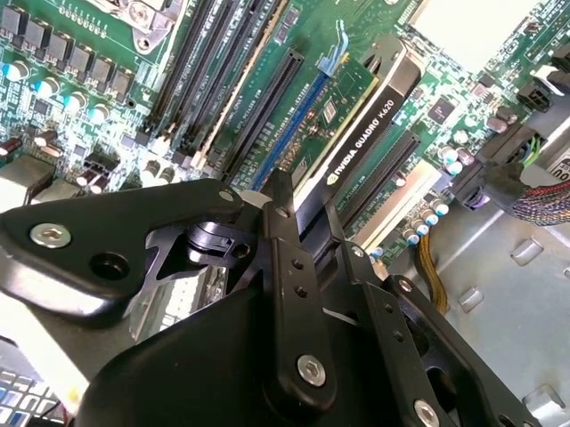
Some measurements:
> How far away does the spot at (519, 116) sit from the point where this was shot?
That's 19.9 centimeters.
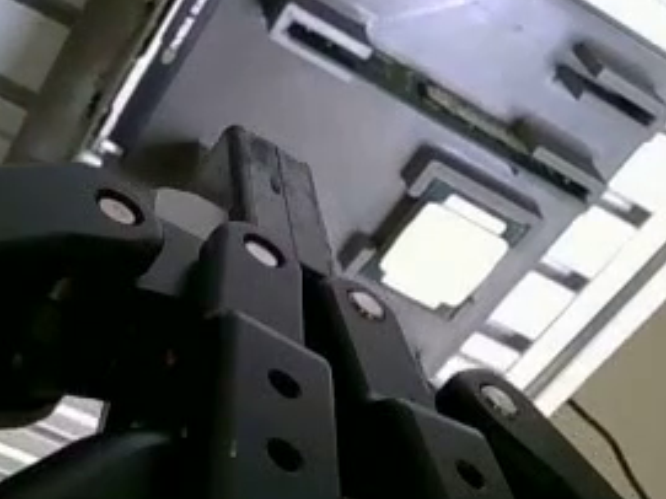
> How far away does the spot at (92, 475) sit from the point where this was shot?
That's 7.9 centimeters.
